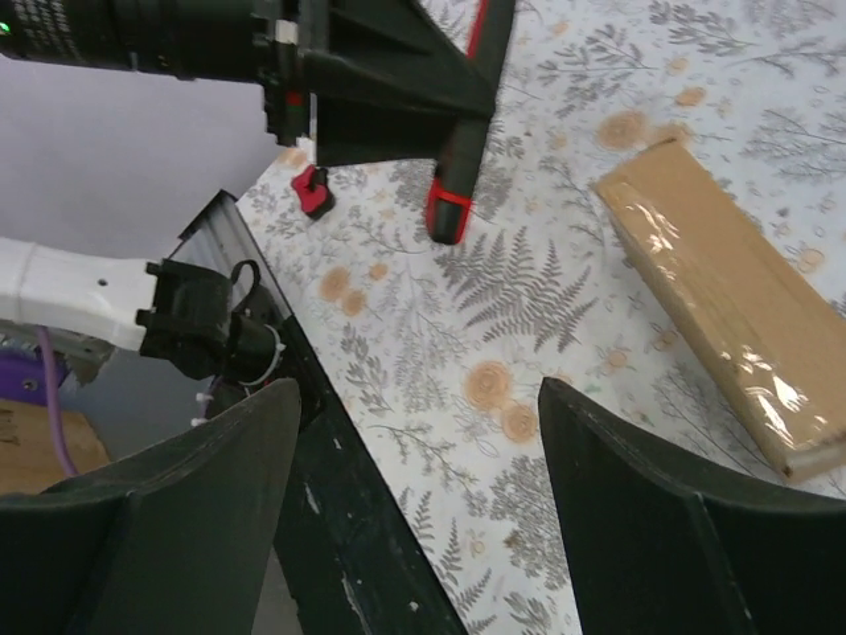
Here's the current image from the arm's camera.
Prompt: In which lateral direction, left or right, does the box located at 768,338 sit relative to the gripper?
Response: right

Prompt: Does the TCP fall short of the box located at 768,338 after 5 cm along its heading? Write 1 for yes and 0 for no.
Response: 1

